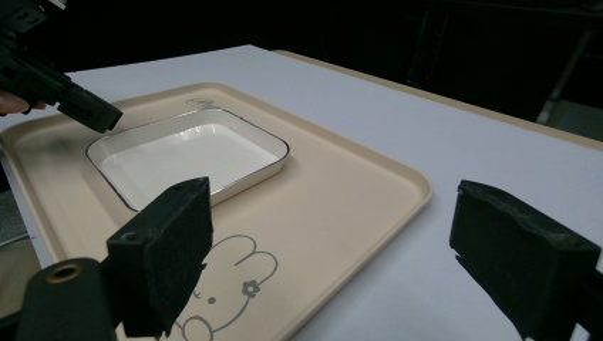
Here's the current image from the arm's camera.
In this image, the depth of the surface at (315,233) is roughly 9.3 in.
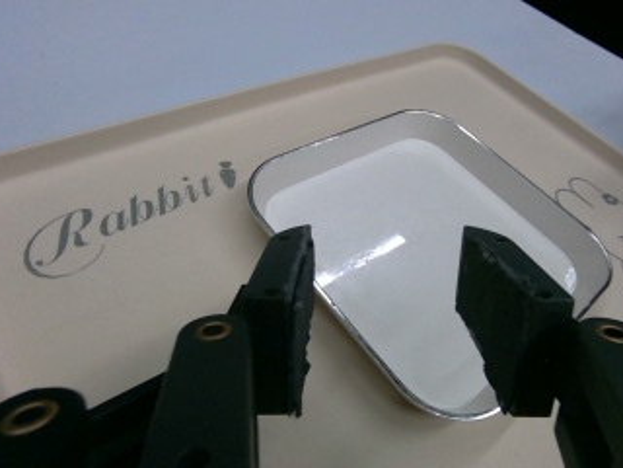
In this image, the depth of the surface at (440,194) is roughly 10.0 in.
